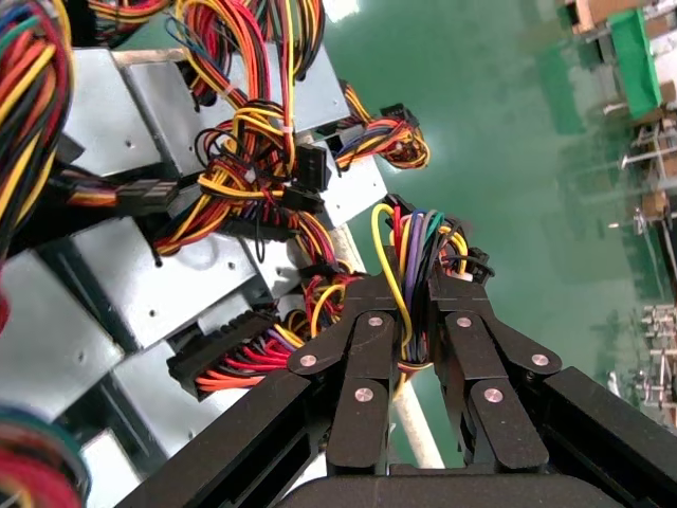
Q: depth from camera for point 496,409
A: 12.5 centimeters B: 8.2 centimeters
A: B: 8.2 centimeters
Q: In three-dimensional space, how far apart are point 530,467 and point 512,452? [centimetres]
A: 0.4 centimeters
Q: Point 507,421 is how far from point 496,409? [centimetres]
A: 0.4 centimeters
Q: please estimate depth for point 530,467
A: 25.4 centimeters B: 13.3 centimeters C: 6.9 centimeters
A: C: 6.9 centimeters
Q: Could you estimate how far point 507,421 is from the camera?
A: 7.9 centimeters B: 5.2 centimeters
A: A: 7.9 centimeters
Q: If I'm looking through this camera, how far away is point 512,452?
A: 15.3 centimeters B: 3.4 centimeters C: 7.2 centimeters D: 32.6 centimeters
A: C: 7.2 centimeters
